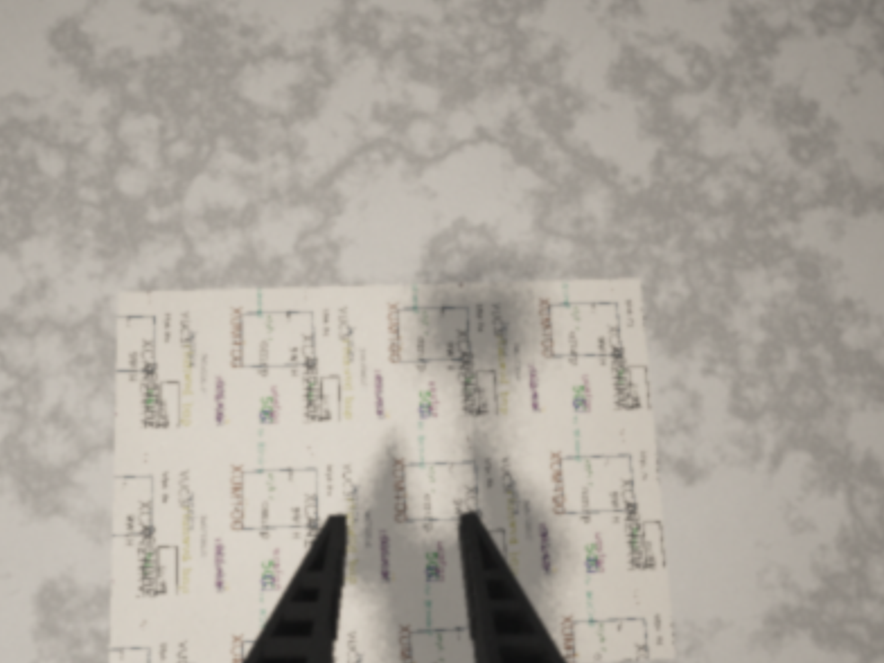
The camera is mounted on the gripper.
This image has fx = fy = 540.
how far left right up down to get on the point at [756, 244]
21.1 centimeters right, 1.9 centimeters up
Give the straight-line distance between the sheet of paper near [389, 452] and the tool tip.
14.3 centimeters
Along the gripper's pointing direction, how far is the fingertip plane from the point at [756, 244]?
20.3 centimeters
